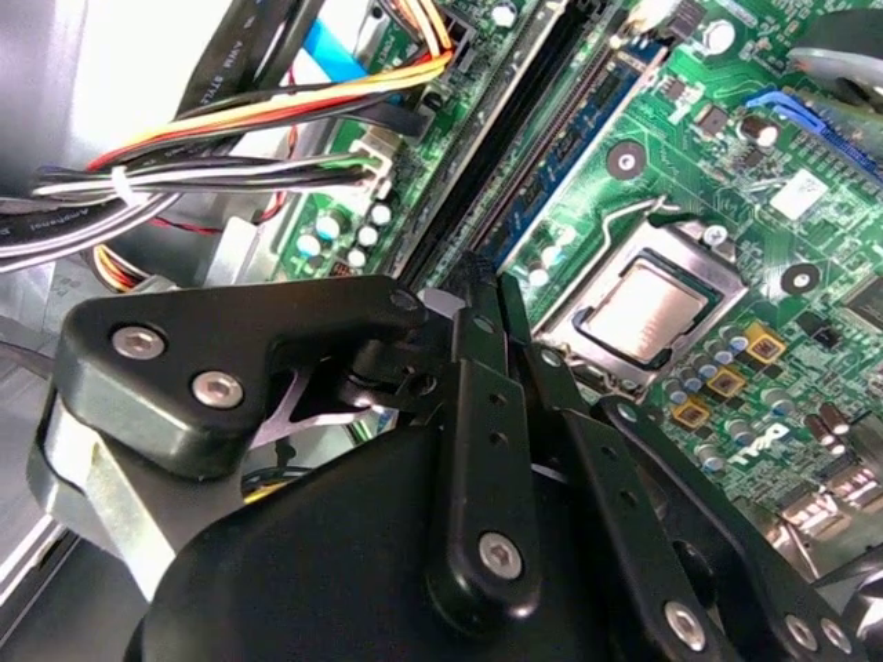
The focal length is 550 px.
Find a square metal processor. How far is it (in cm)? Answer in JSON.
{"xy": [651, 309], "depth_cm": 18.7}
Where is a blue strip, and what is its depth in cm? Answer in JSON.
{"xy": [335, 61], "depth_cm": 12.2}
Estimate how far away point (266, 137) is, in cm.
18.3
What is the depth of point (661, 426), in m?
0.222
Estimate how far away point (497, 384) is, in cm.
10.0
